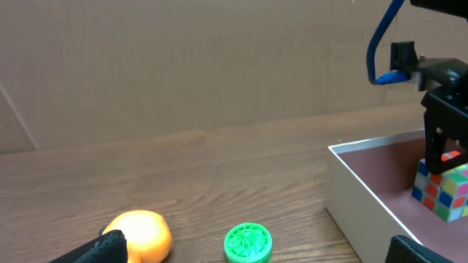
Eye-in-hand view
> If the orange toy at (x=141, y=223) were knocked straight sideways toward the closer of the photo's left and right edges, which edge would it head for, right or left?
left
> In a left-right flipped copy of this picture, which side would the green round cap at (x=247, y=239) be on relative to the orange toy, right or left?
left
> If the cube at (x=454, y=193) were pushed to the right in the image, would it end up nearer the photo's centre?
no
> Is the cube at (x=454, y=193) in the direction the gripper goes when it moves left in the camera image?
no
